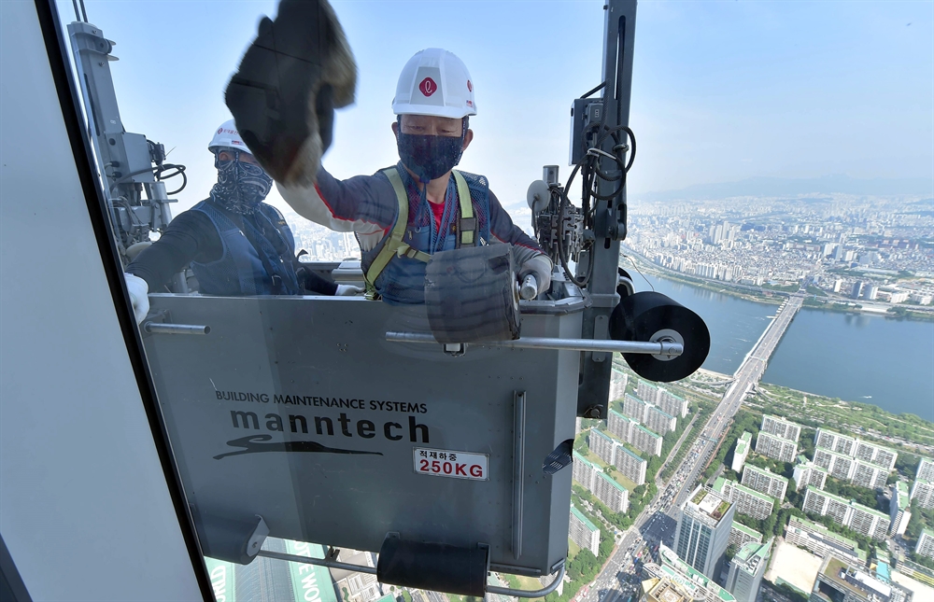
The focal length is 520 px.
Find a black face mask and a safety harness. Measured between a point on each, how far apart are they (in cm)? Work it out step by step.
Black face mask: at (429, 154), depth: about 145.9 cm
Safety harness: at (403, 223), depth: about 149.6 cm
Offset in the image plane: about 20.4 cm
Depth offset = 149.6 - 145.9 = 3.7 cm
Total distance = sqrt(offset in the image plane^2 + depth offset^2) = sqrt(20.4^2 + 3.7^2) = 20.7 cm
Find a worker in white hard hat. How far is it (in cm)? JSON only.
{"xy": [394, 191], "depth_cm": 146.2}
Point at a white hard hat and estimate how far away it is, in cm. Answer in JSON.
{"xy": [434, 86], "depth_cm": 138.2}
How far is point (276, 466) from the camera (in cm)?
152.4
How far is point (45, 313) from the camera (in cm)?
75.3
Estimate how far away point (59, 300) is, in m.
0.770
